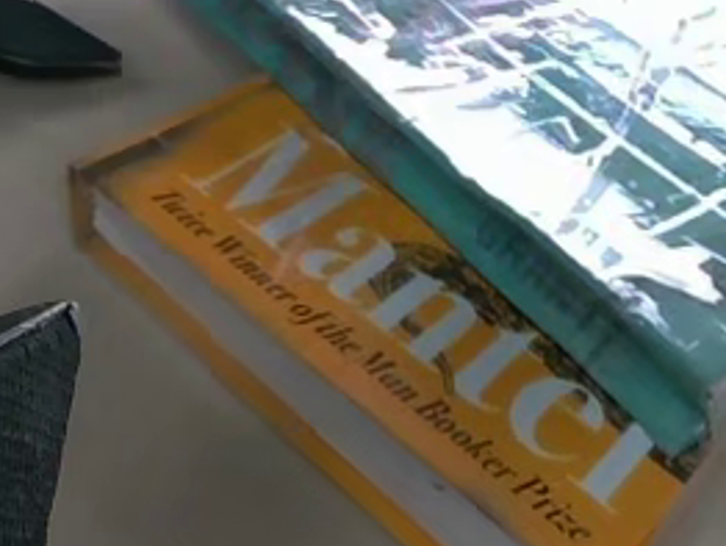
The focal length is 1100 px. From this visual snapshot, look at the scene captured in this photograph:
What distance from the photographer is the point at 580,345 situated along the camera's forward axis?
0.764ft

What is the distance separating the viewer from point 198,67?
0.312 m

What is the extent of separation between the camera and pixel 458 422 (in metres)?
0.229

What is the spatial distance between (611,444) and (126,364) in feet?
0.348

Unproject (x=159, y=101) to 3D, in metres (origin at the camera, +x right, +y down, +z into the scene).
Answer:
(-0.056, -0.047, 0.300)

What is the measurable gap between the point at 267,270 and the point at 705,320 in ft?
0.313

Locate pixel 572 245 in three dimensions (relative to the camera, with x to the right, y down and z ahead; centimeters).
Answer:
(4.4, -0.6, 23.1)

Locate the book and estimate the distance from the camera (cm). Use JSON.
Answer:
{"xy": [613, 98], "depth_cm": 27.3}

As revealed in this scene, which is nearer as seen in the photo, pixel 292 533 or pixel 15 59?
pixel 292 533

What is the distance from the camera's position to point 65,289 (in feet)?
0.834

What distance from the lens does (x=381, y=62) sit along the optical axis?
10.32 inches

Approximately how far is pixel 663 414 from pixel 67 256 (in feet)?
0.459

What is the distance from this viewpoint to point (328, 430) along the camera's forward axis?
0.233m

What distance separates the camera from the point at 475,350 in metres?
0.241

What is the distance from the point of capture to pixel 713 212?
249 millimetres

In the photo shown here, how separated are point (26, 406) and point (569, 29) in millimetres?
231
